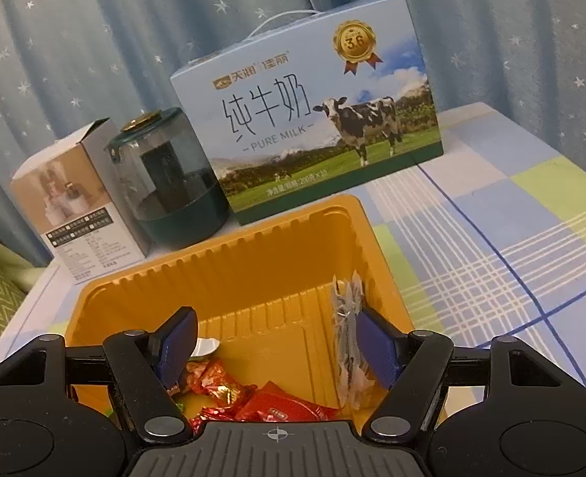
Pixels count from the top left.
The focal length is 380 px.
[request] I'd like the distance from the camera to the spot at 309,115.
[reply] Estimated at 41.4 centimeters.
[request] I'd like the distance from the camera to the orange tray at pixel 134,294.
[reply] Estimated at 33.6 centimeters.
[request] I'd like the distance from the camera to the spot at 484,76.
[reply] Estimated at 55.1 centimeters.
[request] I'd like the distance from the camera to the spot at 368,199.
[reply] Estimated at 43.0 centimeters.
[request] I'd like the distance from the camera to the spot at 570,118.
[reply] Estimated at 55.0 centimeters.
